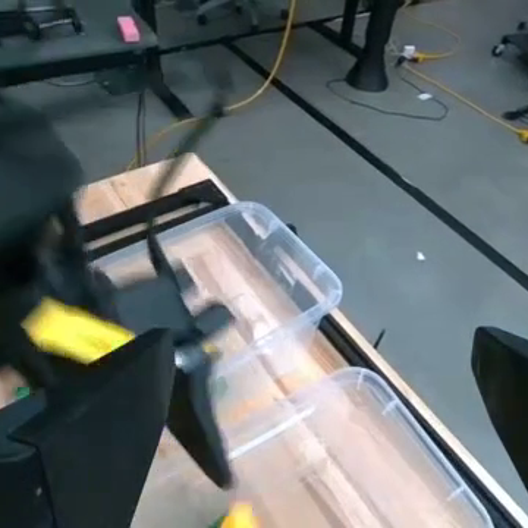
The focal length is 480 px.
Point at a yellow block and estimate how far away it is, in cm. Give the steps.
Position in the image: (78, 330)
Edge pixels: (68, 358), (85, 310)
Size in pixels = √((85 - 68)² + (358 - 310)²) = 51 px
Actual size ≈ 2.5 cm
Depth = focal length × actual size / size in pixels = 480 × 2.5 / 51 = 23.5 cm
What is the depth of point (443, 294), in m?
1.860
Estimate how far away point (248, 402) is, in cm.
57.6
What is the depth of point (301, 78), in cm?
293.1
